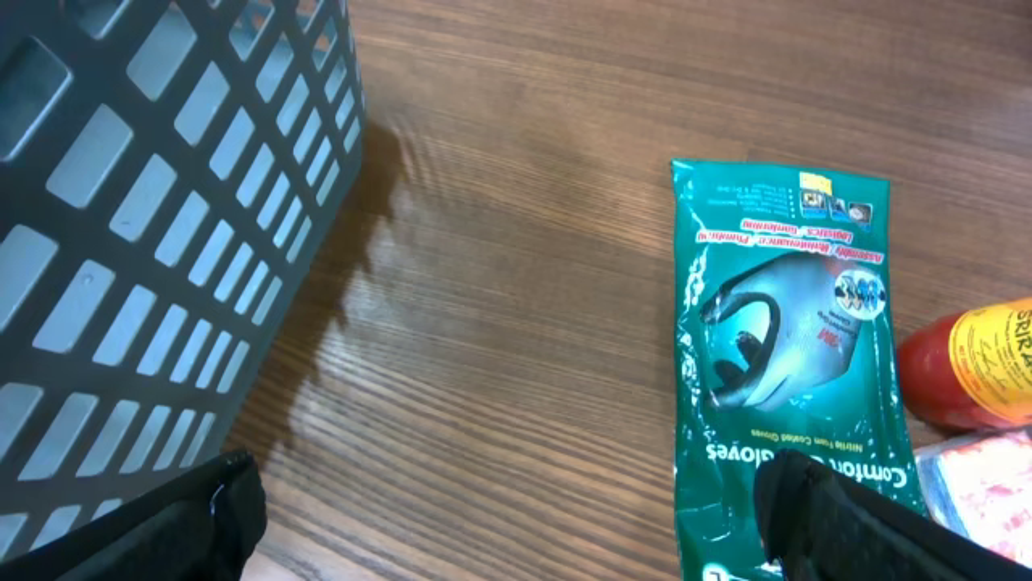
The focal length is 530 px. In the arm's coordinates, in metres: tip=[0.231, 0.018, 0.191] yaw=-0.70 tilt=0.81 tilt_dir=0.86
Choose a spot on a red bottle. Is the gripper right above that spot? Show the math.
Red bottle: pixel (965, 357)
Where the gripper would land: (509, 482)
Error right in the image: about 0.229 m
Error up in the image: about 0.061 m
Image right, in the arm's axes = (cos(yaw), sin(yaw)) = (cos(-0.70), sin(-0.70)) = (0.765, -0.644)
Image up, in the arm's axes = (-sin(yaw), cos(yaw)) = (0.644, 0.765)
Move = error right * image right + error up * image up = 0.229 * (0.765, -0.644) + 0.061 * (0.644, 0.765) = (0.214, -0.101) m
Goal = tip + move = (0.231, 0.018) + (0.214, -0.101) = (0.445, -0.083) m
Length of the move = sqrt(0.214^2 + (-0.101)^2) = 0.237 m
Lined up (within 0.02 m)? 0.237 >= 0.02, so no
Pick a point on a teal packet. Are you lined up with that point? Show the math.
Teal packet: pixel (786, 354)
Where the gripper would land: (509, 482)
Error right in the image: about 0.156 m
Error up in the image: about 0.070 m
Image right, in the arm's axes = (cos(yaw), sin(yaw)) = (cos(-0.70), sin(-0.70)) = (0.765, -0.644)
Image up, in the arm's axes = (-sin(yaw), cos(yaw)) = (0.644, 0.765)
Move = error right * image right + error up * image up = 0.156 * (0.765, -0.644) + 0.070 * (0.644, 0.765) = (0.164, -0.047) m
Goal = tip + move = (0.231, 0.018) + (0.164, -0.047) = (0.395, -0.029) m
Length of the move = sqrt(0.164^2 + (-0.047)^2) = 0.171 m
Lined up (within 0.02 m)? 0.171 >= 0.02, so no
